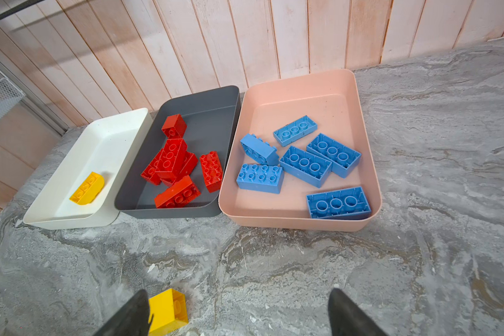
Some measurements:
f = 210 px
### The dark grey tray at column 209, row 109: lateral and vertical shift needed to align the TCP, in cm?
5.8 left; 0.6 up

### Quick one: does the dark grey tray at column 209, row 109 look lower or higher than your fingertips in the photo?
higher

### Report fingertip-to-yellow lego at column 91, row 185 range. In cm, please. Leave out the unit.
42.6

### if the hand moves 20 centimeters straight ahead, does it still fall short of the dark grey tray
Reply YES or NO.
YES

